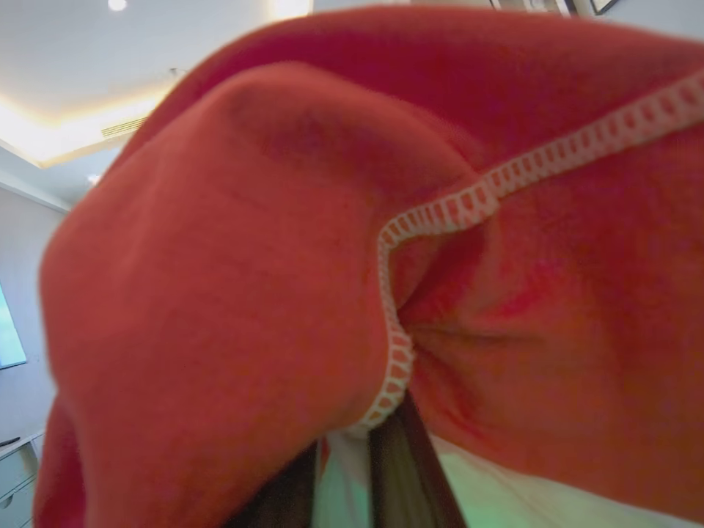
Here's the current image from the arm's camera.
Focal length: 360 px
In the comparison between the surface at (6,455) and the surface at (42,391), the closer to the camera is the surface at (6,455).
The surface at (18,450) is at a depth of five feet.
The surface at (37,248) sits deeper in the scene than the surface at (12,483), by four feet.
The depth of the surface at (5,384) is six feet.
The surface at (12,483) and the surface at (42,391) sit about three feet from each other.
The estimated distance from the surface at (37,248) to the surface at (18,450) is five feet.
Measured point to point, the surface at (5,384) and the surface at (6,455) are two feet apart.
